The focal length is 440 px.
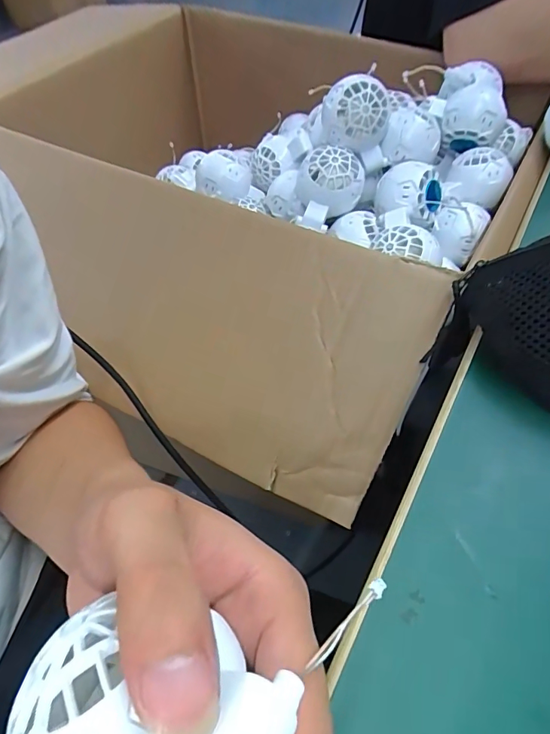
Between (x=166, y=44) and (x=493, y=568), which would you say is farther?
(x=166, y=44)

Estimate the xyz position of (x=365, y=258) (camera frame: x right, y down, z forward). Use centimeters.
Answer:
(6.7, -8.1, 32.6)

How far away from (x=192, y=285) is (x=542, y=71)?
494mm

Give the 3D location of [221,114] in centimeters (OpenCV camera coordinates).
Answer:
(-11.0, -51.7, 89.6)

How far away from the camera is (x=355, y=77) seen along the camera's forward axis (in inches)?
15.14

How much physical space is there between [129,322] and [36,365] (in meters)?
0.242

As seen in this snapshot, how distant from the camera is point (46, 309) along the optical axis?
0.266m

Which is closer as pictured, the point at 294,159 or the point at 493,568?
the point at 493,568

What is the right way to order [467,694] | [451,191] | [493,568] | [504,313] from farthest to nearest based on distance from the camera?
[451,191]
[504,313]
[493,568]
[467,694]

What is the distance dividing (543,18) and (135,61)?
1.891 ft

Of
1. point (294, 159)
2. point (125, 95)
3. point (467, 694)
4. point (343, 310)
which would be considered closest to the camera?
point (467, 694)

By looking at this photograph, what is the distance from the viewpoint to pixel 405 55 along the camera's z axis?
0.566 metres

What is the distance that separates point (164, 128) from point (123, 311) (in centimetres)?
41.1

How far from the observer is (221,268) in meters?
0.407

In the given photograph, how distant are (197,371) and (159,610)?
42.4 cm

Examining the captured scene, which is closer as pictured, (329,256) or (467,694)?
(467,694)

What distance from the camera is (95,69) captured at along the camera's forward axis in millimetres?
749

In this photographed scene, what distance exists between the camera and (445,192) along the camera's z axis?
0.427m

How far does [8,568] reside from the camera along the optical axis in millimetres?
328

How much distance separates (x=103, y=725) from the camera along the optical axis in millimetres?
100

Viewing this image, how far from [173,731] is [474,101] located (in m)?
0.533

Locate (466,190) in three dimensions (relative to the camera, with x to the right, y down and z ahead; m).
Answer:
(0.190, -0.175, 0.433)

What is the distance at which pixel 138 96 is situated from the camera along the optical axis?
0.731 metres
